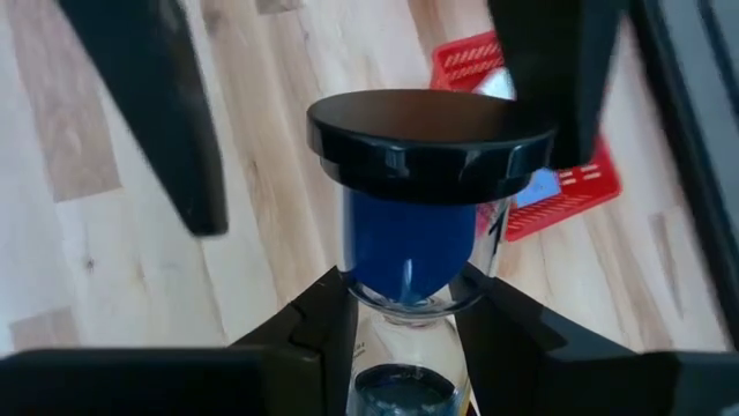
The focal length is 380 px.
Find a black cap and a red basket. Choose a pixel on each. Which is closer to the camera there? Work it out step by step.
Black cap: pixel (424, 146), depth ≈ 5.2 cm
Red basket: pixel (465, 58), depth ≈ 29.7 cm
Compare the depths: 5.2 < 29.7
Answer: black cap
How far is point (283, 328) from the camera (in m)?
0.064
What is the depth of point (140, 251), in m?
0.276
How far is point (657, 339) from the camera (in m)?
0.351
